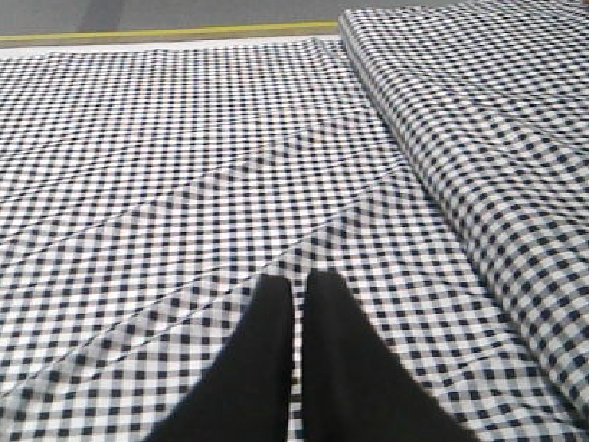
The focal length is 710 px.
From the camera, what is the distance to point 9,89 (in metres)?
1.30

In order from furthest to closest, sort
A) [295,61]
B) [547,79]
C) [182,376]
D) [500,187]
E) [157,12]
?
[157,12], [295,61], [547,79], [500,187], [182,376]

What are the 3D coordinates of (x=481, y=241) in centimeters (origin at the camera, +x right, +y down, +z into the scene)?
(20.8, 2.2, 80.0)

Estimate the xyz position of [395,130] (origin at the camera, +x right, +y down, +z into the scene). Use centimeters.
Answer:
(15.3, -13.7, 107.4)

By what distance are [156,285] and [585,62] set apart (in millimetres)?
750

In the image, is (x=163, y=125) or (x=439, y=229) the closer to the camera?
(x=439, y=229)

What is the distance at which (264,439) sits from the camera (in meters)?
0.07

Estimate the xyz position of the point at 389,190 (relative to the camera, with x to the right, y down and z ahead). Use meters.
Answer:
(0.129, -0.041, 0.968)

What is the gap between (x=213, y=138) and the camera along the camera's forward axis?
1.11 m

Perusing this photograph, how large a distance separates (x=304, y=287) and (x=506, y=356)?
64.8cm

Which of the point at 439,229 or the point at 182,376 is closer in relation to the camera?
the point at 182,376

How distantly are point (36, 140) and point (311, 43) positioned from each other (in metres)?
0.60

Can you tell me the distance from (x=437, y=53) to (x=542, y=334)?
25.80 inches

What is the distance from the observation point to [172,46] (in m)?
1.47

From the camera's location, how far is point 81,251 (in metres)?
0.88

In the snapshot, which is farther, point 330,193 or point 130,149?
point 130,149

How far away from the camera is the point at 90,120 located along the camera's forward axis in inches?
46.77

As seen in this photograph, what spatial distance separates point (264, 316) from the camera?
0.339 feet

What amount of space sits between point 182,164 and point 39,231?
0.736ft

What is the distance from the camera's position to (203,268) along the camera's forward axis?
84.9 cm

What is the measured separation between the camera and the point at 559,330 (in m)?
0.67

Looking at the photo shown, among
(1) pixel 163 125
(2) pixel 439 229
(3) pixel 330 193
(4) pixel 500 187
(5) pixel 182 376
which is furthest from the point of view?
(1) pixel 163 125

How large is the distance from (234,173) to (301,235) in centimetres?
17.5
